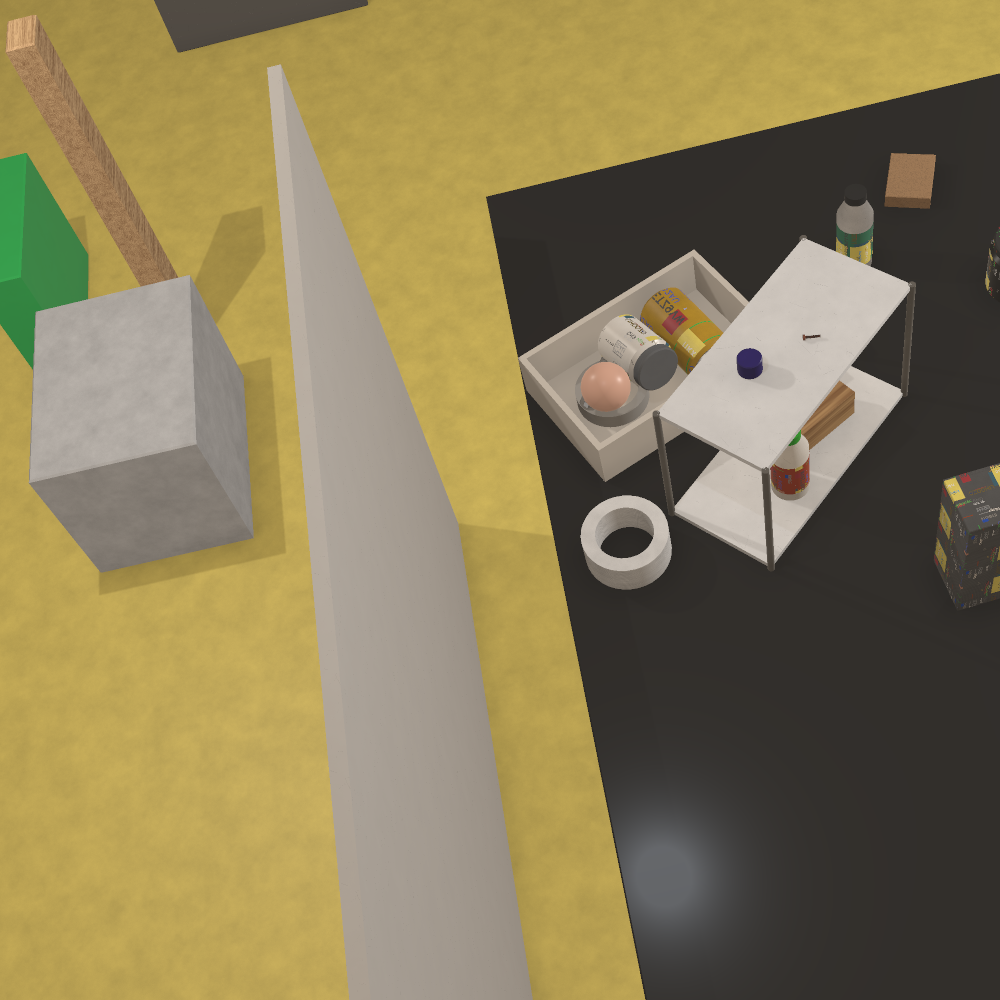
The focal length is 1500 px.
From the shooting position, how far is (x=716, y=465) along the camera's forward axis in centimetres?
200.0

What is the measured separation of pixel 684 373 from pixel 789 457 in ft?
0.904

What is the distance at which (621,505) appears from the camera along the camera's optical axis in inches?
76.57

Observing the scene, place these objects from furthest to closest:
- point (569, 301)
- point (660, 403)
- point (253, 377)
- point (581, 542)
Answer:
point (253, 377) → point (569, 301) → point (660, 403) → point (581, 542)

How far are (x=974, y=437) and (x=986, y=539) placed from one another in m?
0.296

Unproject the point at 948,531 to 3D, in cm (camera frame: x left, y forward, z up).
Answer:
(-52.8, 176.5, -3.7)

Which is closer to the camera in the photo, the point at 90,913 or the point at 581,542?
the point at 581,542

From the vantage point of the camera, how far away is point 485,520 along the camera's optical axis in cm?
311.5

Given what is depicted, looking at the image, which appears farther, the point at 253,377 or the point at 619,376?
the point at 253,377

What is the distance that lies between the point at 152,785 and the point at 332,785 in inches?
60.66

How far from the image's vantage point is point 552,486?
6.687 feet

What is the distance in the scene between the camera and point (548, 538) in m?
3.064

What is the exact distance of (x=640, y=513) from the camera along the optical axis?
194.1cm

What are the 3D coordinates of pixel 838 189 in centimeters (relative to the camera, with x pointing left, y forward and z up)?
(-50.4, 223.2, 46.2)

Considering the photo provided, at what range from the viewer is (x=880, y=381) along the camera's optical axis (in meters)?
2.025

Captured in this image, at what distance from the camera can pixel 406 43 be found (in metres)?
3.976

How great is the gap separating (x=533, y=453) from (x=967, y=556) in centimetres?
154.2
